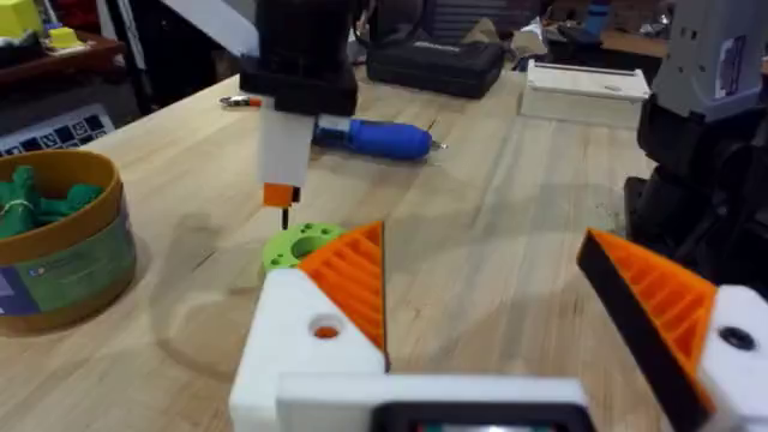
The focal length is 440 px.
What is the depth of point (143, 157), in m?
0.585
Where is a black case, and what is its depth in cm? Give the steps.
Position in the image: (451, 70)
Edges: (367, 65), (499, 71)
Apparent size = sqrt((499 - 367)^2 + (71 - 65)^2) = 132 px
Actual size ≈ 24.6 cm
Distance = focal length * actual size / apparent size = 440 * 24.6 / 132 = 82.0 cm
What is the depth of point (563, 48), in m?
1.380
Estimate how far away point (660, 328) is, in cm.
15.1
